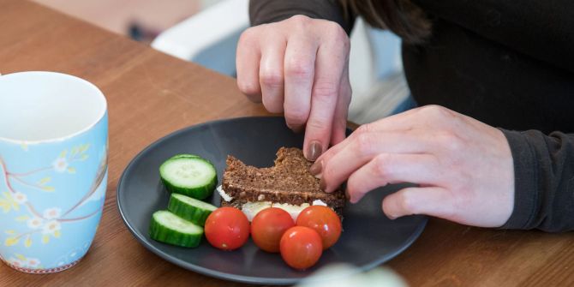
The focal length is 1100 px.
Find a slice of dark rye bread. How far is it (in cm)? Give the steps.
Pixel: (278, 182)
Edges: (224, 177), (342, 190)
Size in pixels = sqrt((342 - 224)^2 + (190 - 177)^2) = 119 px
Actual size: about 9.0 cm
Depth = focal length * actual size / size in pixels = 1100 * 9.0 / 119 = 83.2 cm
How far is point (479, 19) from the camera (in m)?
1.02
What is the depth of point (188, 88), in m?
0.98
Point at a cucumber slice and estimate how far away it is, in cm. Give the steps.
Pixel: (188, 176)
Edges: (159, 169), (216, 182)
Size in pixels = sqrt((216 - 159)^2 + (182 - 169)^2) = 58 px
Actual size: about 4.4 cm
Depth = focal length * actual size / size in pixels = 1100 * 4.4 / 58 = 83.4 cm
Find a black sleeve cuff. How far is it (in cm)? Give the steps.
Pixel: (522, 181)
Edges: (520, 132), (523, 228)
Size in pixels = sqrt((523 - 520)^2 + (228 - 132)^2) = 96 px
Actual size: about 7.0 cm
Depth = focal length * actual size / size in pixels = 1100 * 7.0 / 96 = 80.2 cm
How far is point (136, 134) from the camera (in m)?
0.92
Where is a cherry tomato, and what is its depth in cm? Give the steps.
Pixel: (321, 224)
Edges: (303, 209), (337, 237)
Size in pixels = sqrt((337 - 303)^2 + (237 - 209)^2) = 44 px
Actual size: about 3.1 cm
Depth = focal length * actual size / size in pixels = 1100 * 3.1 / 44 = 77.5 cm
